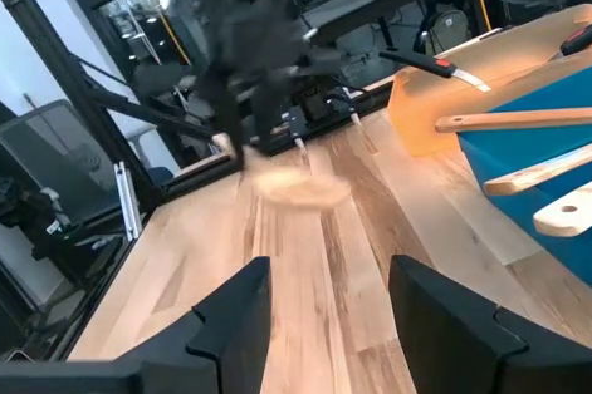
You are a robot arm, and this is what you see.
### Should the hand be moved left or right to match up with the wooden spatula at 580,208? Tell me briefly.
For the wooden spatula at 580,208, it's right.

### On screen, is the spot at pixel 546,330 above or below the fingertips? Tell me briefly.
The spot at pixel 546,330 appears below the fingertips in the picture.

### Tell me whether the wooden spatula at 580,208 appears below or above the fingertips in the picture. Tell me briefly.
The wooden spatula at 580,208 appears above the fingertips in the picture.

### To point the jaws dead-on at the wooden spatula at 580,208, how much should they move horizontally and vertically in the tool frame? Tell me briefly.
Go 5.3in right and 0.9in down.

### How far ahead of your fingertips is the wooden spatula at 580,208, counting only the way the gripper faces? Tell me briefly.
Around 4.0in to go.

